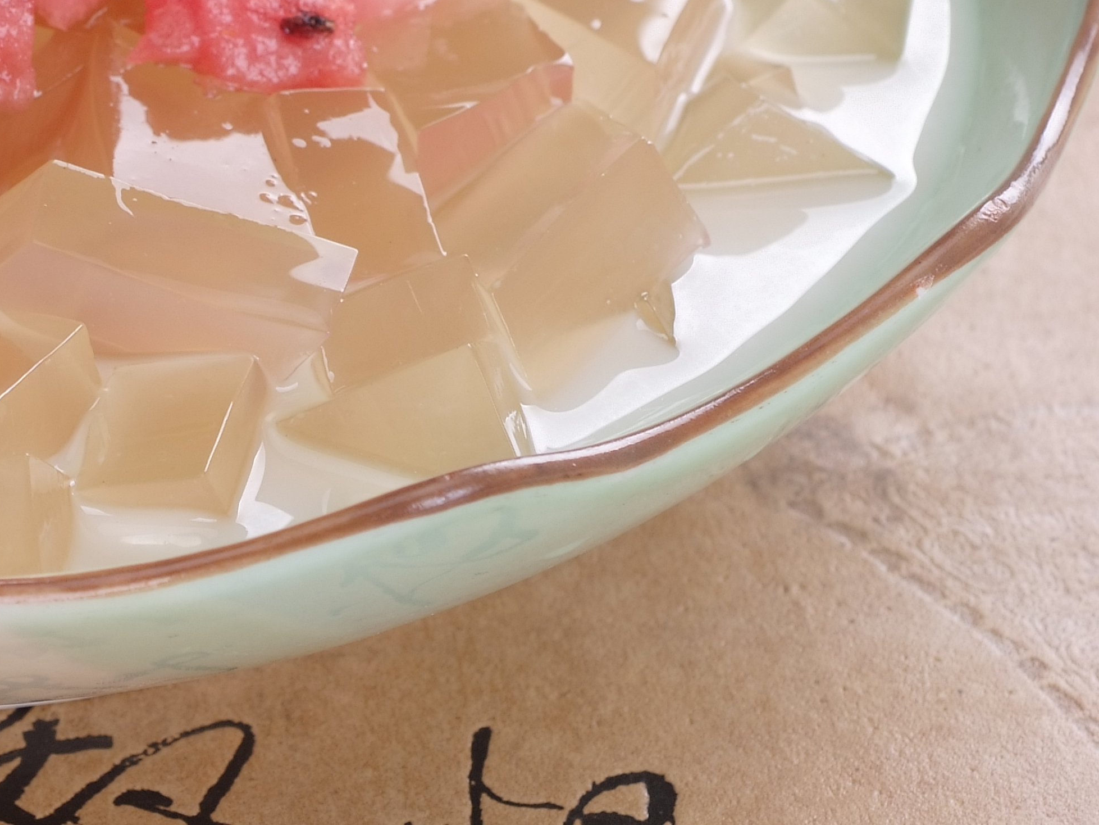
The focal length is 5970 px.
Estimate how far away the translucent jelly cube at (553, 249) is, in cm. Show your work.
Opposite edges: (544, 119), (674, 335)
Actual span: about 2.7 cm
Span in the image = sqrt((674 - 544)^2 + (335 - 119)^2) = 252 px
Distance = focal length * actual span / span in the image = 5970 * 2.7 / 252 = 64.0 cm
